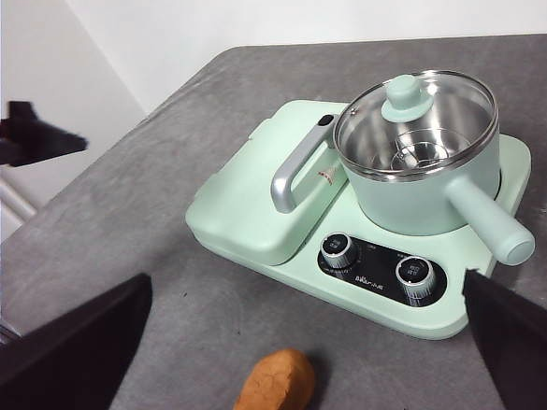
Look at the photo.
**Question:** Which of the two gets the larger horizontal pixel coordinate, the long side handle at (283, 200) or the lid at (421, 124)?
**Answer:** the lid

**Question:** To push the lid off the nearer of the photo's left and right edges, which side of it do I poke, left or right?
**Answer:** left

**Question:** Would the pot at (414, 141) be cut away before the middle if you cropped the photo bit by bit from its right side?
**Answer:** yes

